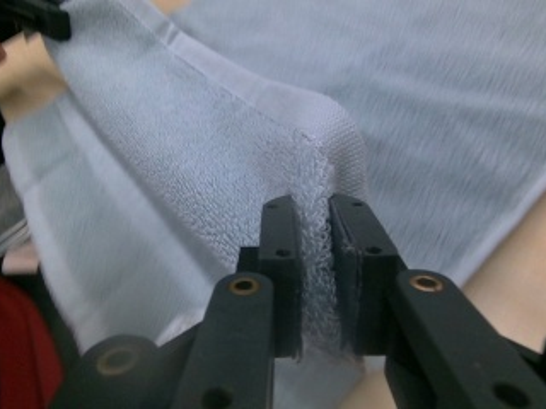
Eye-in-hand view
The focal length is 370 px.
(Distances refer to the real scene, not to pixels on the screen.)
Q: Checking: how far is the spot at pixel [219, 26] from the spot at pixel [135, 297]? Tell me briefly.
A: Straight line: 23.7 cm.
Q: How far is the spot at pixel [135, 297] from where the picture was taken? Answer in a sentence.
A: I'd say 18.6 cm.
Q: In this picture, how far from the camera is the spot at pixel [297, 120]? Tell me briefly.
A: Roughly 14.6 cm from the viewpoint.
Q: How much distance separates the camera from the spot at pixel [534, 23]? Tell me briefly.
A: Around 21.4 cm.
Q: How far off is the spot at pixel [500, 190] from the spot at pixel [152, 382]? Tell me briefly.
A: Estimated: 16.9 cm.
Q: Checking: how far is the spot at pixel [400, 213] from my camera right now? Answer in a sentence.
A: That's 17.3 cm.
Q: Give the depth of the spot at pixel [500, 190] relative to the camera. Answer in a sentence.
A: The depth is 16.6 cm.
Q: Okay, the spot at pixel [152, 382] versus the spot at pixel [219, 26]: which one's closer to the camera? Answer in a sentence.
A: The spot at pixel [152, 382] is closer to the camera.
